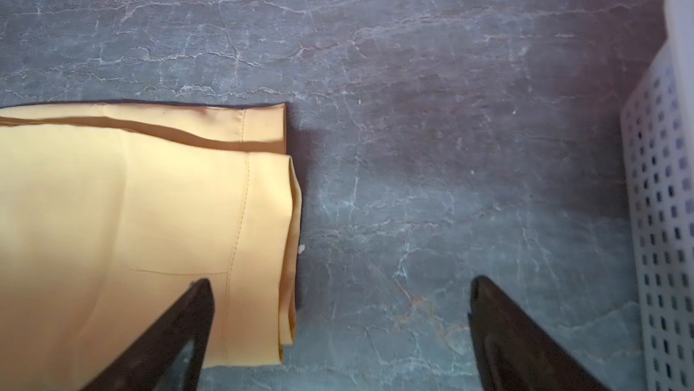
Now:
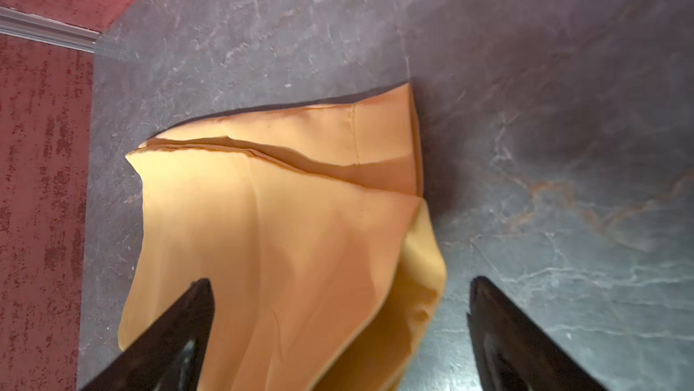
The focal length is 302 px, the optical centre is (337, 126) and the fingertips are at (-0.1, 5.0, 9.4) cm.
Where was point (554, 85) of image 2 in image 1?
[439, 238]
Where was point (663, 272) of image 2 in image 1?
[466, 368]
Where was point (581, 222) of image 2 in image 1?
[434, 329]
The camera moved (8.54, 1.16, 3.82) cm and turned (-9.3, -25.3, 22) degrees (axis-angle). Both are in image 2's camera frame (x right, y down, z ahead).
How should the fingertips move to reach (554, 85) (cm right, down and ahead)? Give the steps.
Same point in image 1: (439, 238)
Lens distortion: small
Corrected for the turn = (439, 238) rotated by (9.3, 25.3, -22) degrees = (657, 124)
Disparity in x = 657 − 554 = 103 px
Pixels from centre = 657 − 337 = 320 px
Depth = (focal length × move right − pixels from centre × move ahead) ÷ disparity = (302 × 8.54 − 320 × 3.82) ÷ 103 = (2579.08 − 1222.4) ÷ 103 = 1356.68 ÷ 103 = 13.2 cm
Right of the camera = (x − centre x) × depth ÷ focal length = (554 − 337) × 13.2 ÷ 302 = 9.5 cm
Down from the camera = (y − centre y) × depth ÷ focal length = (85 − 126) × 13.2 ÷ 302 = -1.8 cm
From the fingertips = (right, down, depth) − fingertips = (9.5, -1.8, 13.2) − (-0.1, 5.0, 9.4) = (9.6, -6.8, 3.8) cm
Between the fingers? no
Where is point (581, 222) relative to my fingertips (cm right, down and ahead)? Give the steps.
Same point in image 1: (434, 329)
Lens distortion: small
Corrected for the turn = (434, 329) rotated by (9.3, 25.3, -22) degrees = (685, 231)
Disparity in x = 685 − 581 = 104 px
Pixels from centre = 685 − 337 = 348 px
Depth = (focal length × move right − pixels from centre × move ahead) ÷ disparity = (302 × 8.54 − 348 × 3.82) ÷ 104 = (2579.08 − 1329.36) ÷ 104 = 1249.72 ÷ 104 = 12.0 cm
Right of the camera ≈ 9.8 cm
Down from the camera ≈ 3.6 cm
From the fingertips = (right, down, depth) − fingertips = (9.8, 3.6, 12.0) − (-0.1, 5.0, 9.4) = (9.9, -1.4, 2.6) cm
Between the fingers? no
